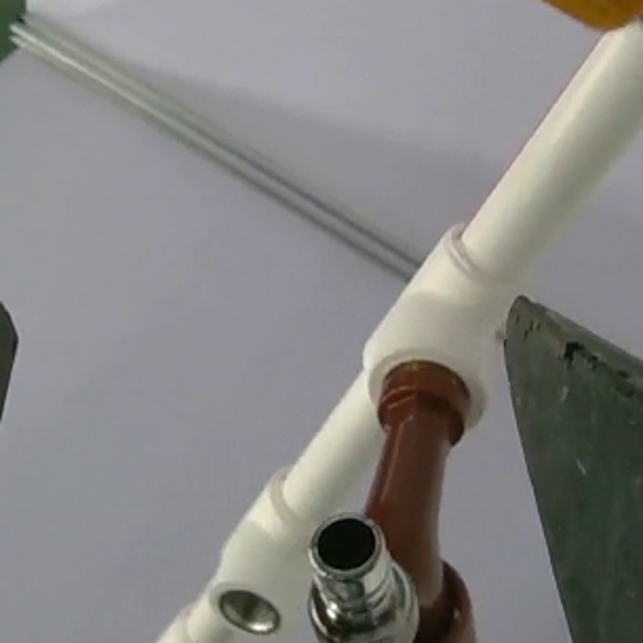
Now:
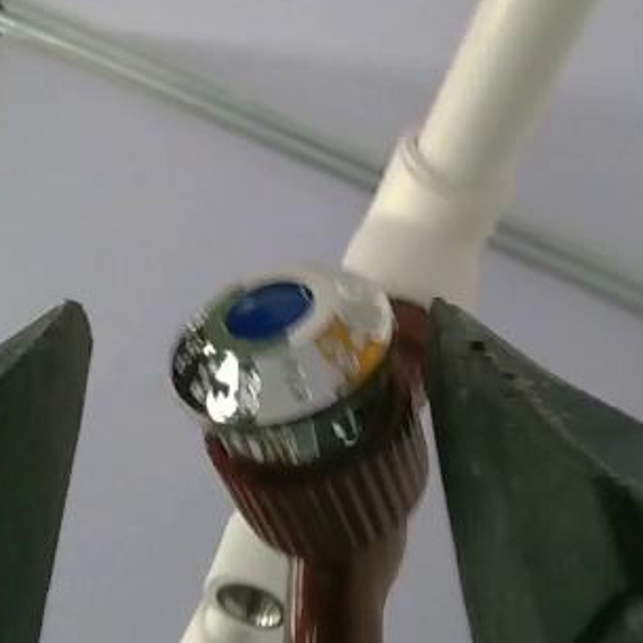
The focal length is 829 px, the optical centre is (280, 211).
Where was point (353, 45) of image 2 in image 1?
[362, 111]
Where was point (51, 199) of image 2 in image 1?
[51, 214]
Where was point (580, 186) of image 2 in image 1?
[554, 271]
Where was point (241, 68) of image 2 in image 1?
[250, 116]
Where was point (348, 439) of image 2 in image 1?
moved
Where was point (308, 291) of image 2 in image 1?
moved
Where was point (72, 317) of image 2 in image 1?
on the gripper
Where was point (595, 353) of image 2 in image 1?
hidden
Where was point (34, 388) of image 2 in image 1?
on the gripper
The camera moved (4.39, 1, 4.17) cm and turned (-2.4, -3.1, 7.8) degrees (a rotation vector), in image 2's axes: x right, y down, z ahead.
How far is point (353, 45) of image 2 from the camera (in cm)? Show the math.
Match in image 1: (362, 111)
Lens distortion: small
With the camera's turn undone = (362, 111) rotated by (2.4, 3.1, -7.8) degrees = (391, 61)
Parallax in x = 391 - 353 = 38 px
Pixels from centre = 391 - 280 = 111 px
Depth = (focal length * move right - pixels from centre * move ahead) / parallax = (829 * 4.39 - 111 * 4.17) / 38 = (3639.31 - 462.87) / 38 = 3176.44 / 38 = 83.6 cm
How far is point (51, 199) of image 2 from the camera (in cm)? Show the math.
Match in image 1: (51, 214)
Lens distortion: small
With the camera's turn undone = (51, 214) rotated by (2.4, 3.1, -7.8) degrees = (99, 207)
Parallax in x = 99 - 51 = 48 px
Pixels from centre = 99 - 280 = -181 px
Depth = (focal length * move right - pixels from centre * move ahead) / parallax = (829 * 4.39 - (-181) * 4.17) / 48 = (3639.31 - (-754.77)) / 48 = 4394.08 / 48 = 91.5 cm
